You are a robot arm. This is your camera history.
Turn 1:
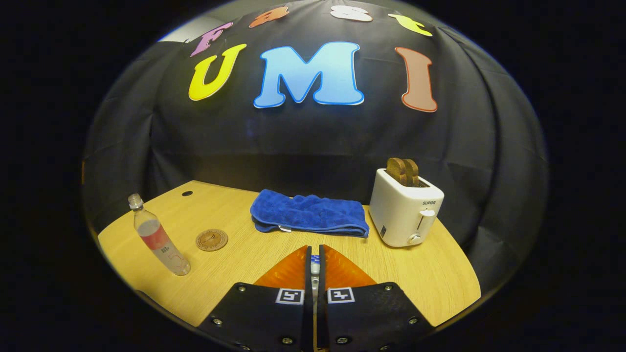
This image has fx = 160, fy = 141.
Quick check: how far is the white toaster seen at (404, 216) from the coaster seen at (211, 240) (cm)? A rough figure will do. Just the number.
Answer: 45
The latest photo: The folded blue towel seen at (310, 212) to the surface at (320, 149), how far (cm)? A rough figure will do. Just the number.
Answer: 23
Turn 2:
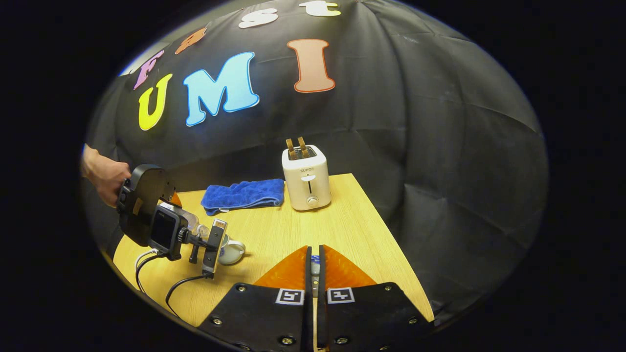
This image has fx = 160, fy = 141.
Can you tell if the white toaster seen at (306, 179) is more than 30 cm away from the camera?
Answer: yes
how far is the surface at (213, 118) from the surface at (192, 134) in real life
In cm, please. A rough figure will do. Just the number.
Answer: 13
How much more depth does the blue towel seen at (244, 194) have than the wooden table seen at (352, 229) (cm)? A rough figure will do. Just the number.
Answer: 17
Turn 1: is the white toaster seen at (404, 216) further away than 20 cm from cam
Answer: yes
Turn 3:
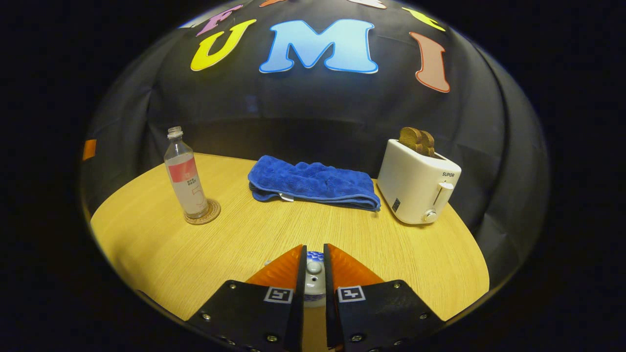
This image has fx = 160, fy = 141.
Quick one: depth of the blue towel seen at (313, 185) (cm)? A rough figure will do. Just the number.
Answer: 37
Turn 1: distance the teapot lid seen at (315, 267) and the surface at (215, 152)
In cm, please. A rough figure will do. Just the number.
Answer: 65
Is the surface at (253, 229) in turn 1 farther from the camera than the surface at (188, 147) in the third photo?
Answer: yes
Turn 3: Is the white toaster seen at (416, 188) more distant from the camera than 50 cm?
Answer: no
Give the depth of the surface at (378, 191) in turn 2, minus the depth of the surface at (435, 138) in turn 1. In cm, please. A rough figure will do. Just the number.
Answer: 23
